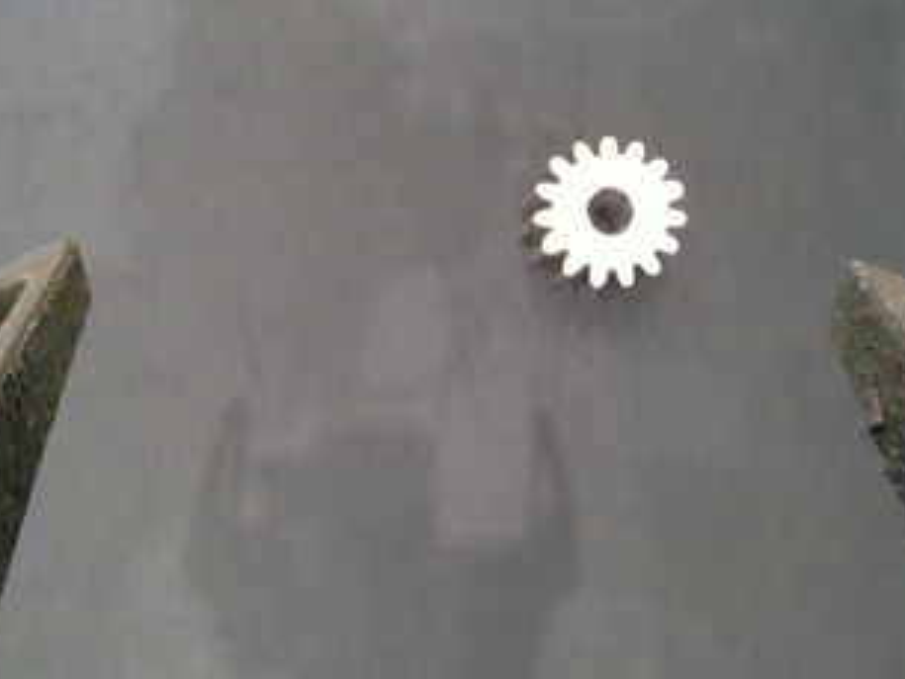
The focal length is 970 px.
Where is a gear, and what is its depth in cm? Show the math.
Position in the image: (600, 212)
Edges: (526, 213), (683, 213)
Size in the image = 683 - 526 = 157 px
Actual size ≈ 5.1 cm
Distance from the camera = focal length × actual size / size in the image = 970 × 5.1 / 157 = 31.5 cm
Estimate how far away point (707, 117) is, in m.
0.35
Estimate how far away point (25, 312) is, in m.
0.11
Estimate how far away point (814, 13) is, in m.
0.36
